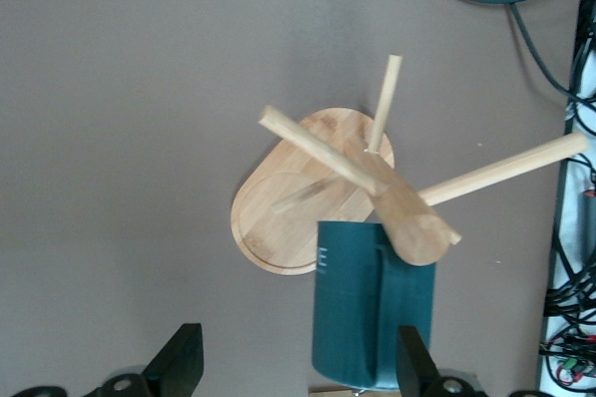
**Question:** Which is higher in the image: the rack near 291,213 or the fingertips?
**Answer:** the rack near 291,213

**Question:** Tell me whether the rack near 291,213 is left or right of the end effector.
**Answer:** left

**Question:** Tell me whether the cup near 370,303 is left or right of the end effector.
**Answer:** right

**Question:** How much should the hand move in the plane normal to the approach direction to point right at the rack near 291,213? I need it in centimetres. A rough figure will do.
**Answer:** 3 centimetres to the left, 3 centimetres up

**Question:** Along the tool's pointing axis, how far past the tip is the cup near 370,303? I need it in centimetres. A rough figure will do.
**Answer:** 5 centimetres

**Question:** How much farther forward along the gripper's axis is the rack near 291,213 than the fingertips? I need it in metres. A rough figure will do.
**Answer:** 0.29 metres

